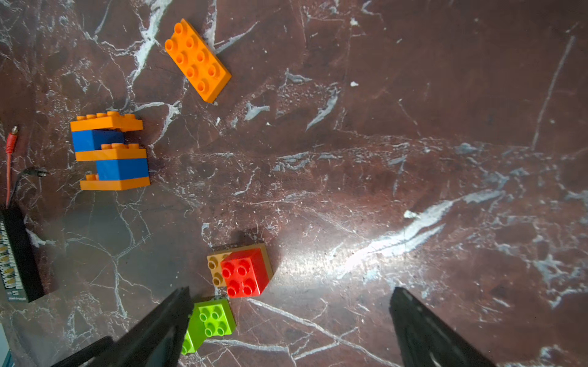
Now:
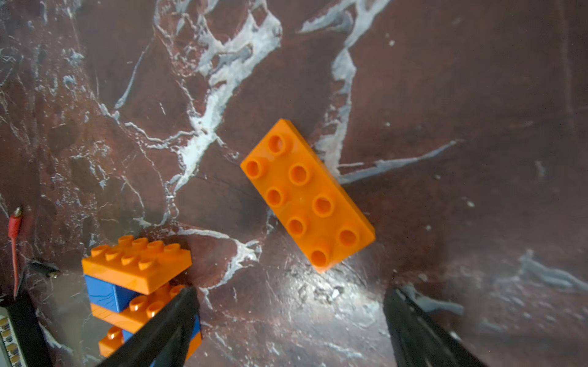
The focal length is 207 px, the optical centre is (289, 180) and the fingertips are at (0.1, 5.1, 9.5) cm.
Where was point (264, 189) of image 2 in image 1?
[174, 55]
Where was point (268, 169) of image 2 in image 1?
[176, 44]
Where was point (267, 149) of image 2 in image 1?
[175, 32]
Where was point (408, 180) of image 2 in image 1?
[242, 45]
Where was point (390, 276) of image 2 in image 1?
[240, 100]
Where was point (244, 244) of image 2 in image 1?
[172, 105]
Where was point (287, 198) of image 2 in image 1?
[185, 57]
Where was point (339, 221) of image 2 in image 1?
[208, 63]
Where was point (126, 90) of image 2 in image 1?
[102, 20]
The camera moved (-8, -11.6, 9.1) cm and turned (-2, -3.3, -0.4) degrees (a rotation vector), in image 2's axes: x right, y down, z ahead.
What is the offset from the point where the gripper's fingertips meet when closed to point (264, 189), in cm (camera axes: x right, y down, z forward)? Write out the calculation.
Same point in image 1: (174, 55)
Lens distortion: small, but non-square pixels can throw off triangulation
Estimated depth: about 10.2 cm
Right of the camera = (x - centre x) * depth / focal length = (264 - 289) * 10.2 / 207 = -1.2 cm
Down from the camera = (y - centre y) * depth / focal length = (189 - 180) * 10.2 / 207 = 0.4 cm
Offset = (right, down, depth) - fingertips = (-1.2, 0.4, 10.2) - (0.1, 5.1, 9.5) = (-1.3, -4.7, 0.7) cm
Would the fingertips close on that exact spot? no
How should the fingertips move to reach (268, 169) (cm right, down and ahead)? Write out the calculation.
Same point in image 1: (176, 44)
Lens distortion: small, but non-square pixels can throw off triangulation
Estimated depth: about 9.8 cm
Right of the camera = (x - centre x) * depth / focal length = (268 - 289) * 9.8 / 207 = -1.0 cm
Down from the camera = (y - centre y) * depth / focal length = (169 - 180) * 9.8 / 207 = -0.5 cm
Offset = (right, down, depth) - fingertips = (-1.0, -0.5, 9.8) - (0.1, 5.1, 9.5) = (-1.1, -5.6, 0.3) cm
Would the fingertips close on that exact spot? no
